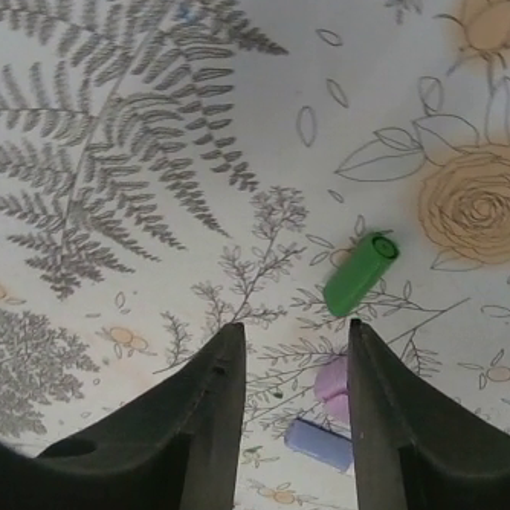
Test item: indicate whether the small green pen cap is located left or right of the gripper.
right
